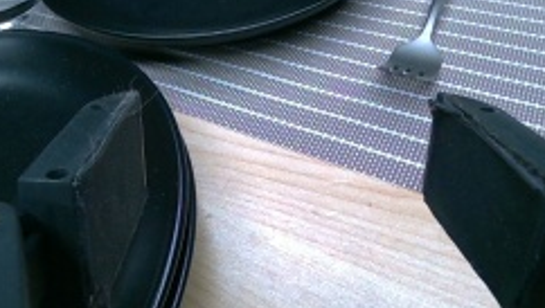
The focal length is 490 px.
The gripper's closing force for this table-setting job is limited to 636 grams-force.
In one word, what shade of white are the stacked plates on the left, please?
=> Black
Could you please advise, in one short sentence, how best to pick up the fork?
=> Grip it gently by the handle and keep the tines clear of the mat.
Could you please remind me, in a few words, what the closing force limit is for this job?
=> 636 grams-force
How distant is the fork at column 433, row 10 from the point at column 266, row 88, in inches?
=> 4.0 in.
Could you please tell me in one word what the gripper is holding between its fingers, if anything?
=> Nothing
